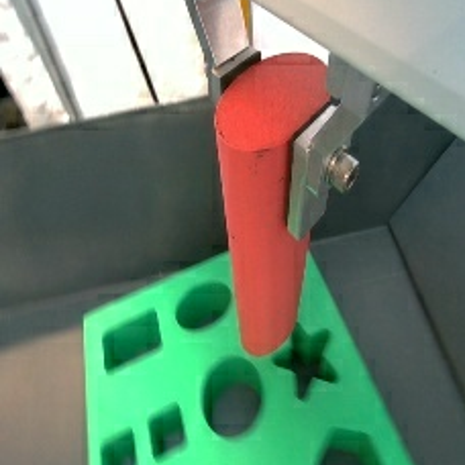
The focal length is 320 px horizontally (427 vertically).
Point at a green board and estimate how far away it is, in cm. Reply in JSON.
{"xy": [166, 359], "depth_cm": 28.4}
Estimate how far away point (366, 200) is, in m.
0.388
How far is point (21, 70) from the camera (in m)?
0.307
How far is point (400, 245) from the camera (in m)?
0.388
